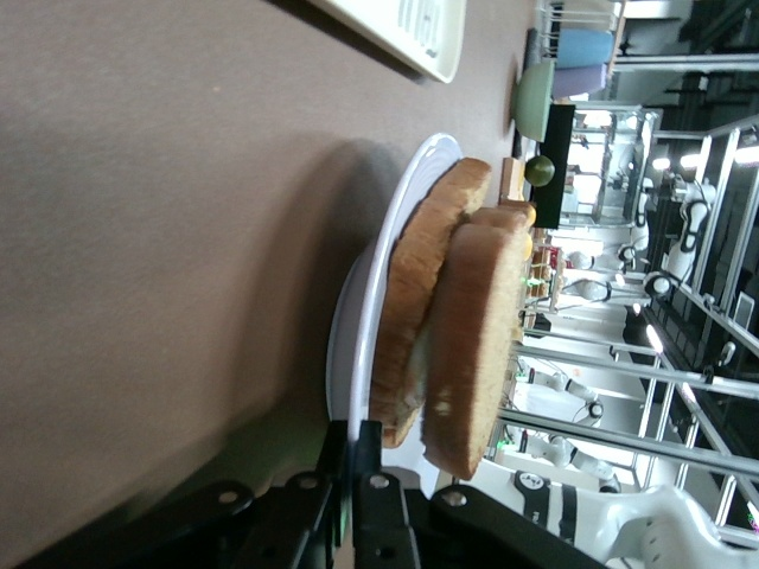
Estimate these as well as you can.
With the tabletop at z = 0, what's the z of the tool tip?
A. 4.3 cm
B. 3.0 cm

B

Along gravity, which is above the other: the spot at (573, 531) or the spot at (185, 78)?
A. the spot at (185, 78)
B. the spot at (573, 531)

B

